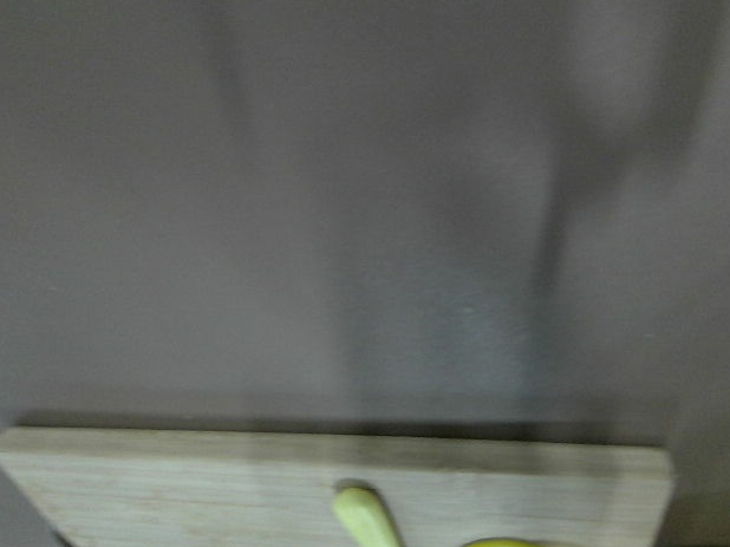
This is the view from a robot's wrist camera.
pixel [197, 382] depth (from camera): 0.254 meters
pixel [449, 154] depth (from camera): 0.170 meters
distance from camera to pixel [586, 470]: 0.231 meters
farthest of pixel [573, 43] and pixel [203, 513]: pixel [203, 513]
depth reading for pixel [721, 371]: 0.205 meters
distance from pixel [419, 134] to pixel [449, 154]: 0.011 meters
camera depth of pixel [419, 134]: 0.168 meters
